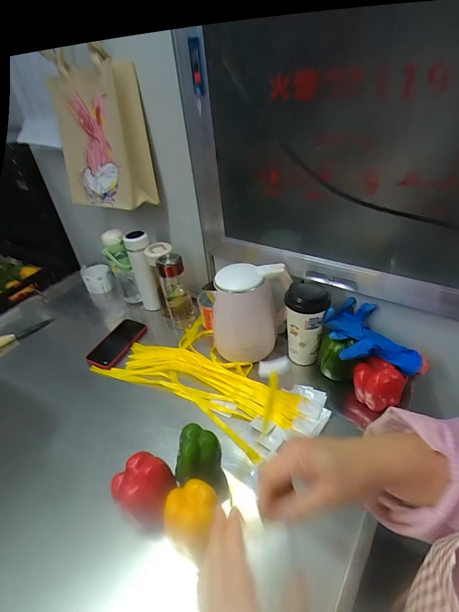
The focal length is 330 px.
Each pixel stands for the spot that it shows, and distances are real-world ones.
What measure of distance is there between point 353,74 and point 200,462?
2.052ft

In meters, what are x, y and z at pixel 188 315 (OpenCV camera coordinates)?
(-0.109, 0.026, 0.890)

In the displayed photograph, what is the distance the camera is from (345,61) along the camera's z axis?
1.431 feet

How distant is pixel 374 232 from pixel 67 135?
0.807 metres

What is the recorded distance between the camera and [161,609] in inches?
17.39

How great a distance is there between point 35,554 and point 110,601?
0.470ft

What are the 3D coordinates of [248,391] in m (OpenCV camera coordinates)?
(0.039, 0.178, 0.689)

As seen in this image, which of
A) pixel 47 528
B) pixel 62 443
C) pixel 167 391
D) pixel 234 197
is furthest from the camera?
pixel 234 197

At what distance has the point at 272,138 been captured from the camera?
2.215 ft

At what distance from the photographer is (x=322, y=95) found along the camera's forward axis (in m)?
0.578

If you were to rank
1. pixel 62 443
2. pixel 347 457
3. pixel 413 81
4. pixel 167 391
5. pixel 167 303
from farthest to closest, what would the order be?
pixel 167 303 > pixel 167 391 > pixel 62 443 > pixel 413 81 > pixel 347 457

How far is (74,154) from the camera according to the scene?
2.694ft

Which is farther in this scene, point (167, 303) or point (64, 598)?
point (167, 303)

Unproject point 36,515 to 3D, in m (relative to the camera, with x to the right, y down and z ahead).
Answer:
(-0.316, 0.344, 0.543)

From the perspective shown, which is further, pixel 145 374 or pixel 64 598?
pixel 145 374

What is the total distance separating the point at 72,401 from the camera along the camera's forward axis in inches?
28.12

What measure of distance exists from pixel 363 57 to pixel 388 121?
183 millimetres

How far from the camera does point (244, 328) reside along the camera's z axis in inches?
31.41

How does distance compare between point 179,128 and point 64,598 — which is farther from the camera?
point 179,128

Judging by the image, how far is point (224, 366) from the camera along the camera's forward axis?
2.457 ft

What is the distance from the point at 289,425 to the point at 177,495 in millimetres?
248

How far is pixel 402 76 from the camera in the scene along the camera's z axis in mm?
454

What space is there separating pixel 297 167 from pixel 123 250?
1.705ft
